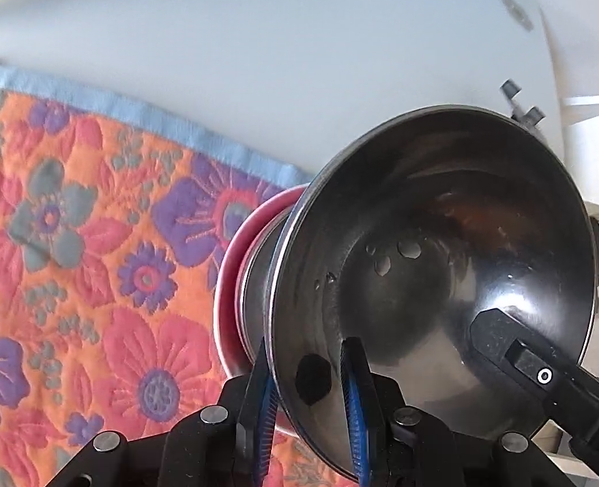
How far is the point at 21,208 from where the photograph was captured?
0.190 metres

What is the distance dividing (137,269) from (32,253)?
7.9 cm

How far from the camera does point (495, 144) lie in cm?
10.2

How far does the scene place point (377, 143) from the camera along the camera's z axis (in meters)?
0.095

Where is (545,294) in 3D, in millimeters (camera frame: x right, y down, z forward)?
(101, 20, 120)

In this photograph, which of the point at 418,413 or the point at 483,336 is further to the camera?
the point at 483,336

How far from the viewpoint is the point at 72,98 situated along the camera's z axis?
0.697 feet

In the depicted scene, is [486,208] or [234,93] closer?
[486,208]

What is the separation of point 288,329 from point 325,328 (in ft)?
0.092

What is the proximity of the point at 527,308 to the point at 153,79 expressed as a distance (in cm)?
28.3

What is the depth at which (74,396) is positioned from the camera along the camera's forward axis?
0.187m

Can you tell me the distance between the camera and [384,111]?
1.001 ft

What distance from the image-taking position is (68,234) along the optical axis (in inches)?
7.90

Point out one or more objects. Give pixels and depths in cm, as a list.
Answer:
- pink bowl (229, 270): 17.4 cm
- white table (255, 45): 27.2 cm

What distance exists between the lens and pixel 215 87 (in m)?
0.254

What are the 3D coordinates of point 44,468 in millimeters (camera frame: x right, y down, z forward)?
(-186, 158, 166)

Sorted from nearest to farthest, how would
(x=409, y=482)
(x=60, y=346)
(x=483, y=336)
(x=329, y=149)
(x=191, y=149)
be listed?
(x=409, y=482) → (x=483, y=336) → (x=60, y=346) → (x=191, y=149) → (x=329, y=149)

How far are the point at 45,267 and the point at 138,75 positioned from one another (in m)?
0.157
